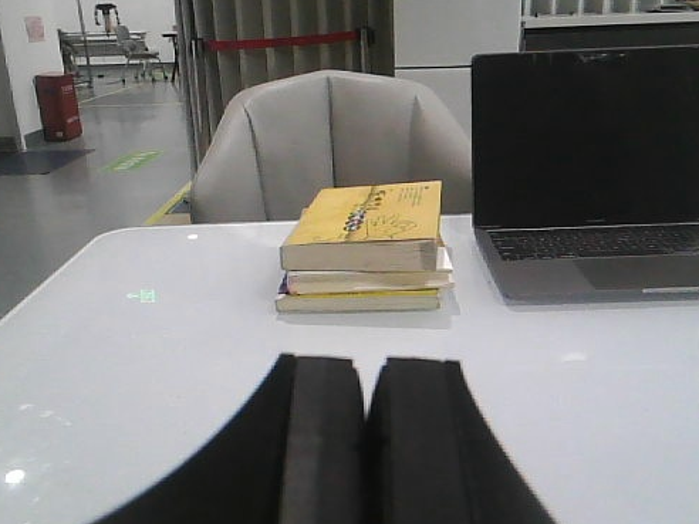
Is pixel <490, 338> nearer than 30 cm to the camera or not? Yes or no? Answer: no
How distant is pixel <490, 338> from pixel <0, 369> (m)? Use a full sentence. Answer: Pixel <490, 338> lies at a distance from pixel <0, 369> of about 0.403 m.
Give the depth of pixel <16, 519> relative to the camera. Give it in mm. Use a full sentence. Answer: In camera coordinates, pixel <16, 519> has a depth of 408 mm.
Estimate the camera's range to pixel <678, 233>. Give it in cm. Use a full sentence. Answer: Looking through the camera, pixel <678, 233> is about 78.1 cm away.
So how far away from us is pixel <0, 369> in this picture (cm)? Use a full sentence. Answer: Measured from the camera, pixel <0, 369> is 58.0 cm away.
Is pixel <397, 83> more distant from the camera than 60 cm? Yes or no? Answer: yes
